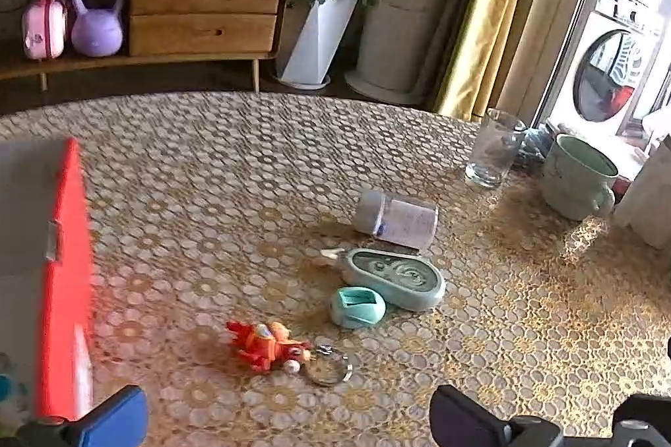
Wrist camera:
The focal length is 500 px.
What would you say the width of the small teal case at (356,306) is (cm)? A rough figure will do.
The true width of the small teal case at (356,306) is 4 centimetres.
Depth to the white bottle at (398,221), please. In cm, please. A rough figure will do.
The white bottle at (398,221) has a depth from the camera of 39 centimetres.
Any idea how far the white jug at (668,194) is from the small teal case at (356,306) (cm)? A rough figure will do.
The estimated distance from the small teal case at (356,306) to the white jug at (668,194) is 45 centimetres.
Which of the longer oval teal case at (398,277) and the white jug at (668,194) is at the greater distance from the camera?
Between the longer oval teal case at (398,277) and the white jug at (668,194), the greater distance from the camera belongs to the white jug.
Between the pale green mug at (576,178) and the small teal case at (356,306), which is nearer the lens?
Between the pale green mug at (576,178) and the small teal case at (356,306), the nearer to the camera turns out to be the small teal case.
